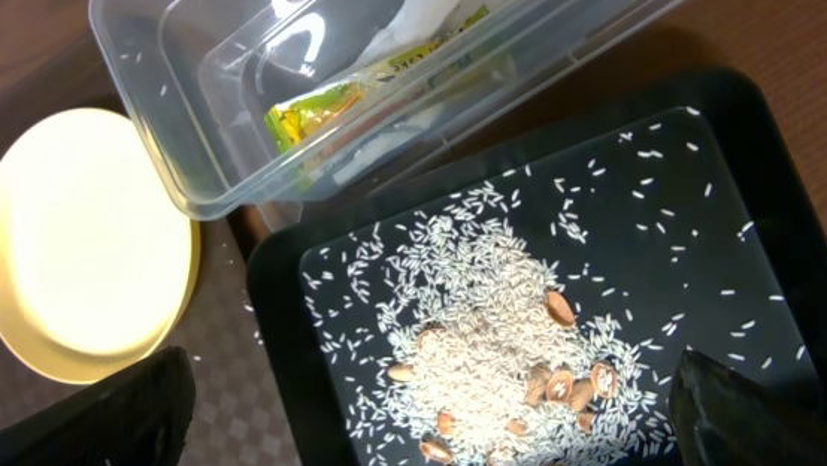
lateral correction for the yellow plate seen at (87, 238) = 24.4 cm left
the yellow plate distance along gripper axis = 23.3 cm
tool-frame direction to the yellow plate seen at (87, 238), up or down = down
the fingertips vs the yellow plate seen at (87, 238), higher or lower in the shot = lower
